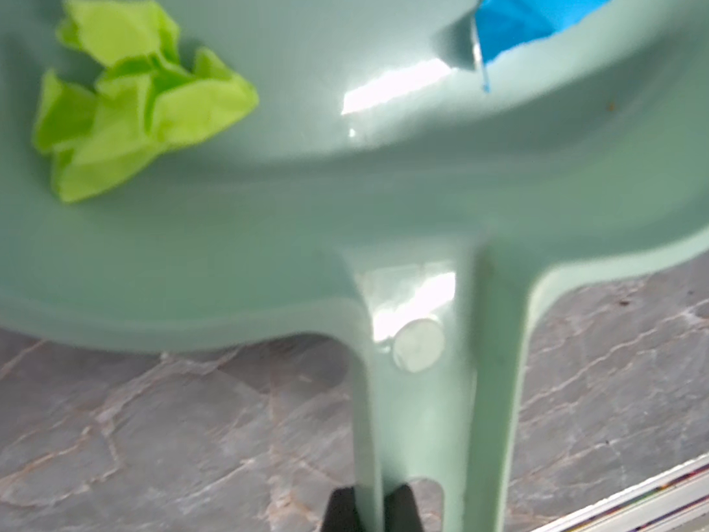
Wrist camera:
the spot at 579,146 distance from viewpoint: 8.6cm
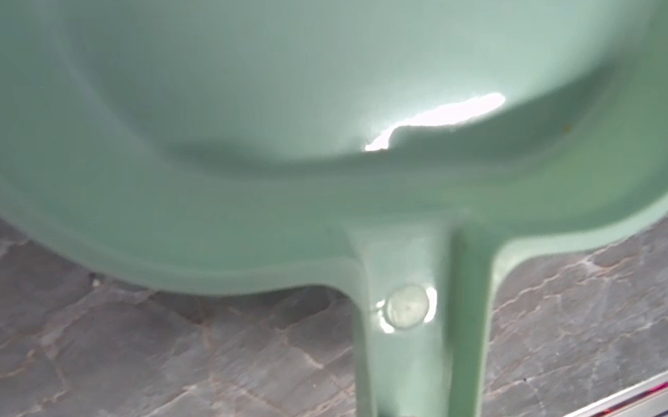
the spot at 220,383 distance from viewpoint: 11.2cm
